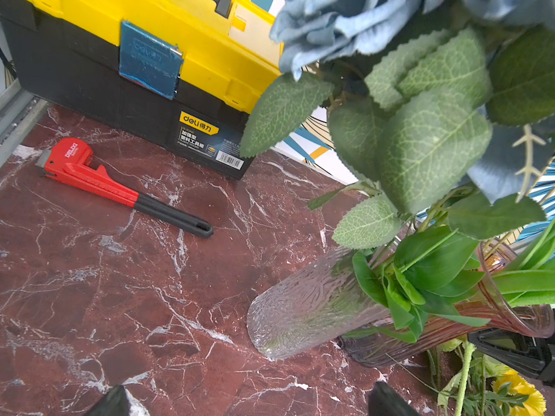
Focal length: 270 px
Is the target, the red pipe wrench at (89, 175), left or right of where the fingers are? left
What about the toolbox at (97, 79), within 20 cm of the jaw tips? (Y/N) N
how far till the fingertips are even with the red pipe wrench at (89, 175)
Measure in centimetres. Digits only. 27.8
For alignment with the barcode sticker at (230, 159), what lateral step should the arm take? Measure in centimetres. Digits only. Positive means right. -3.0
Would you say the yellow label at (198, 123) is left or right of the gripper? left
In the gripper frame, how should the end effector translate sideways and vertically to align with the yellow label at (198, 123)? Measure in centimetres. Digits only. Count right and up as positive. [-7.0, 5.4]
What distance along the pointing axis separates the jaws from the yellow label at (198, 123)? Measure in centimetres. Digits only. 34.5
